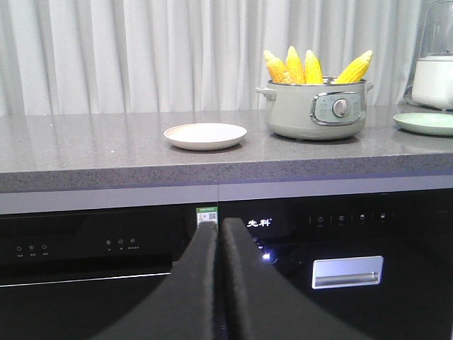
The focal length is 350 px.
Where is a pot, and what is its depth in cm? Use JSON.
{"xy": [328, 110], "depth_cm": 76.2}
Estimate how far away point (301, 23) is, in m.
1.237
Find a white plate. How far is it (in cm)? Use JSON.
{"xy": [441, 129], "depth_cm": 82.3}
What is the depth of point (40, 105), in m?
1.232
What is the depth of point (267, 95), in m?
0.833
